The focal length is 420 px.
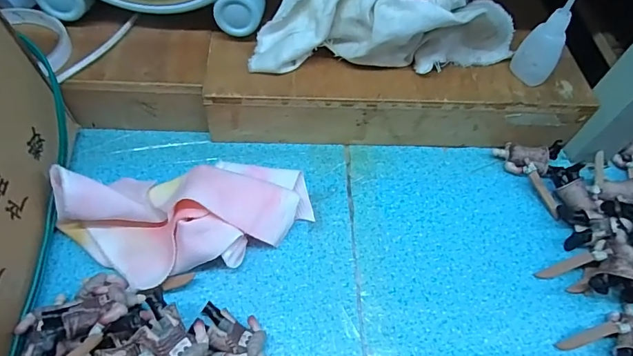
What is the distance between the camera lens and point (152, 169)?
37.1 centimetres

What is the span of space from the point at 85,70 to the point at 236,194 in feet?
0.564

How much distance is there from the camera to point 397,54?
0.370m

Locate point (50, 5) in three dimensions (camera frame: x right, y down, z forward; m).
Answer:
(-0.227, -0.147, 0.358)

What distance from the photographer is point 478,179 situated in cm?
39.2

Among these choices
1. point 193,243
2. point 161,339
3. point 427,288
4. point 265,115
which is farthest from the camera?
point 265,115

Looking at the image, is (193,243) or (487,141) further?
(487,141)

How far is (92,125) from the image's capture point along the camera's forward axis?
390mm

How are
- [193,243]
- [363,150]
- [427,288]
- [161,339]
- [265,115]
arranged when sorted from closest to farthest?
[161,339], [193,243], [427,288], [265,115], [363,150]

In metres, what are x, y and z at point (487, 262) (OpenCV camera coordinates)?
(0.142, 0.070, 0.349)

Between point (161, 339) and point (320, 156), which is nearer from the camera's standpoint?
point (161, 339)

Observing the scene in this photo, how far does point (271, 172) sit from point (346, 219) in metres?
0.076

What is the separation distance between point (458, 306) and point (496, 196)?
11.5 cm

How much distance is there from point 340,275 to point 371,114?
14.2 centimetres

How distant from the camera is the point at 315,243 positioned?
1.135 ft

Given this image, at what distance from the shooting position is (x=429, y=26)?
0.330 meters

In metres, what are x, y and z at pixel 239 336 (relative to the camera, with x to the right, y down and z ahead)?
(-0.053, 0.109, 0.288)

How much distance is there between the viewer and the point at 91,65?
0.355 meters

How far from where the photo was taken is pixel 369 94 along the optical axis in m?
0.356

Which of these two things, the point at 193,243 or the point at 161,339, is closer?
the point at 161,339

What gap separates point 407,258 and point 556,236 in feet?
0.451

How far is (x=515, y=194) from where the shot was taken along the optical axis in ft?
1.264

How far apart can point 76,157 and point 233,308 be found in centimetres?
19.8
